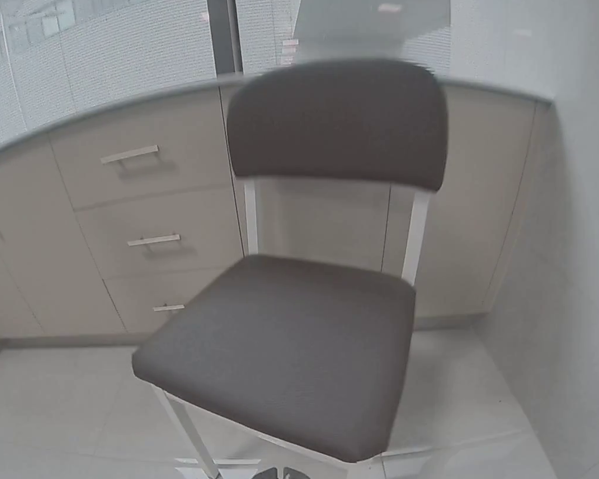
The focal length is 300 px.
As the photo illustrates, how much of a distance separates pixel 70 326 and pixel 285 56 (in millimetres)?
1237

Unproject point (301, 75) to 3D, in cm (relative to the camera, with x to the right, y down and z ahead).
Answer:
(0.6, -27.9, 50.4)

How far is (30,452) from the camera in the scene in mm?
564

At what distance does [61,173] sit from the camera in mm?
669

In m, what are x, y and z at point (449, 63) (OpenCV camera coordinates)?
(0.584, -0.714, 1.104)

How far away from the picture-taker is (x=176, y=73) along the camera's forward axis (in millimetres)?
1090

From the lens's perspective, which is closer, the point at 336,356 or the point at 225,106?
the point at 336,356

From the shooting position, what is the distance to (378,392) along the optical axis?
0.316 metres

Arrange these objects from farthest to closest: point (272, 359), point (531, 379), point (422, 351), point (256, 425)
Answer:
point (422, 351) → point (531, 379) → point (272, 359) → point (256, 425)

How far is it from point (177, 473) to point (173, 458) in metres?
0.047

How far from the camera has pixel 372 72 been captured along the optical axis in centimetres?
46.7

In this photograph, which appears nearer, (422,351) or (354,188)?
(354,188)

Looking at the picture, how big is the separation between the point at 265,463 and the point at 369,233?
2.151 feet

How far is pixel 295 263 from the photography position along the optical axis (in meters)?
0.616

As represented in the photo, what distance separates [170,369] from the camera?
1.167ft

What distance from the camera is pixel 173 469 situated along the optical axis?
0.583m

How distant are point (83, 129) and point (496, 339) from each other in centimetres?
133.1

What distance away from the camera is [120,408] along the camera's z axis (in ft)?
2.462

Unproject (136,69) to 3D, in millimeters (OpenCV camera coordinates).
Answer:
(-617, -702, 1070)

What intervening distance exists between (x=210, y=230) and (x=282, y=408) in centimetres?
56.6

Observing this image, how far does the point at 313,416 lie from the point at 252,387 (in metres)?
0.083

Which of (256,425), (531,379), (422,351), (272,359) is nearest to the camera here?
(256,425)

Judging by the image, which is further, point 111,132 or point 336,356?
point 111,132
